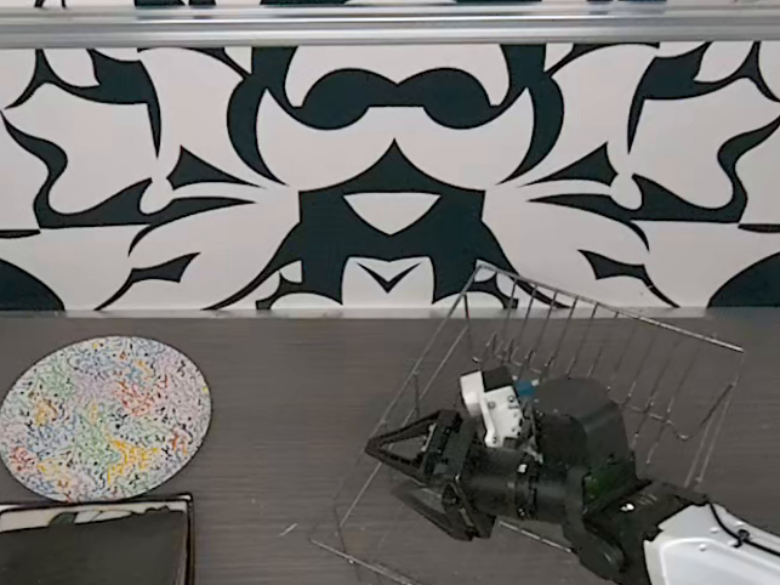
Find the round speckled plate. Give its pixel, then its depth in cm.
(91, 419), 112.8 cm
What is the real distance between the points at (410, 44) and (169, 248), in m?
0.41
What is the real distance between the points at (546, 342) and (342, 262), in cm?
29.3
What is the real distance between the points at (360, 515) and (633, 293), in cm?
54.4
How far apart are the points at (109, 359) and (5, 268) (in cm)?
19.3
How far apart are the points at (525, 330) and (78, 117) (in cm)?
59.6
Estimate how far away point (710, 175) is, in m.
1.14
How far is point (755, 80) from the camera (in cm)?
103.8
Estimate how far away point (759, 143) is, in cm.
110.0
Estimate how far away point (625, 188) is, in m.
1.16
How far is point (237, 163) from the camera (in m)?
1.12
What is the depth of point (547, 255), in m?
1.22
